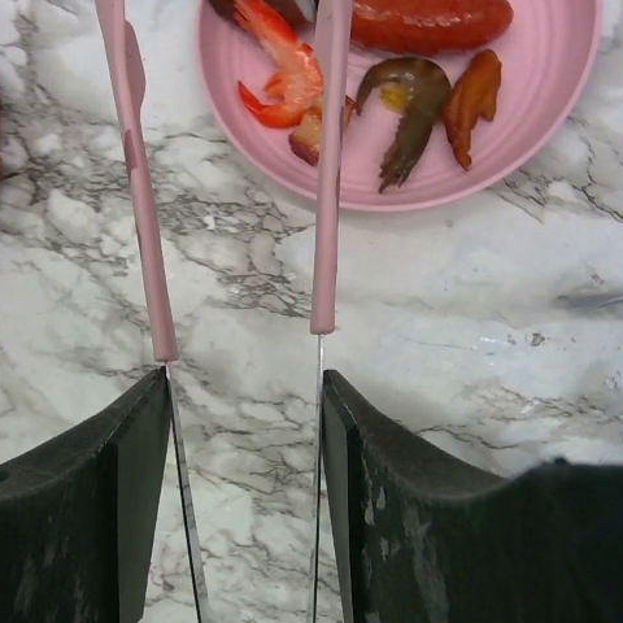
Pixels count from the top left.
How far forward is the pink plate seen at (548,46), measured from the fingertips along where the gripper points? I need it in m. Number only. 0.190
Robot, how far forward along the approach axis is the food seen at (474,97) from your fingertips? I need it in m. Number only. 0.162
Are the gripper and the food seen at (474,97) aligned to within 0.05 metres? no
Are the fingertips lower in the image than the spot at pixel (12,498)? no
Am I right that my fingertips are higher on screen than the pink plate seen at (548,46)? no
